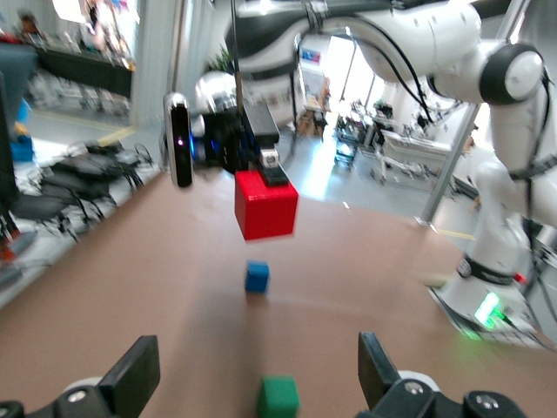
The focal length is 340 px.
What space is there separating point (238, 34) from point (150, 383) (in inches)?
15.54

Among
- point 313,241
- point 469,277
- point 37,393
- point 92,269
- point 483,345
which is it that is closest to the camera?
point 37,393

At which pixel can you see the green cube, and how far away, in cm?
(278, 396), 47.9 cm

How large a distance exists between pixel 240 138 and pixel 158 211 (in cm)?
80.0

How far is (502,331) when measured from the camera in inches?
33.59

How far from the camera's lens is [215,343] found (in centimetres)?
61.5

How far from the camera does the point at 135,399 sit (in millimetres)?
127

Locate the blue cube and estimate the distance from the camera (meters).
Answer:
(256, 276), 0.767 meters

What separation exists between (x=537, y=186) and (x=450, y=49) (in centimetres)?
38.9

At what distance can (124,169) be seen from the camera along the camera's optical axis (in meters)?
1.219

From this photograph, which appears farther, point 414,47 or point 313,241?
point 313,241

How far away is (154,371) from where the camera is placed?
14.6cm

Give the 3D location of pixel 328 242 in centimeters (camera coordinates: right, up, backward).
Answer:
(16.0, -10.0, -114.5)

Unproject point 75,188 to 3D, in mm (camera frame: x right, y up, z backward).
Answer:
(-637, 75, -1035)

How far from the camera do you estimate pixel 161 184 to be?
4.268 ft

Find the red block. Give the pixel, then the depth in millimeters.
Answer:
(265,204), 289 millimeters

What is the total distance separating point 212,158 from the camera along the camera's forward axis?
0.369 metres

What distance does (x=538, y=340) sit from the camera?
34.15 inches

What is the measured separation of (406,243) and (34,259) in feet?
3.846

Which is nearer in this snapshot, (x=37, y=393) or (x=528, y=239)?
(x=37, y=393)
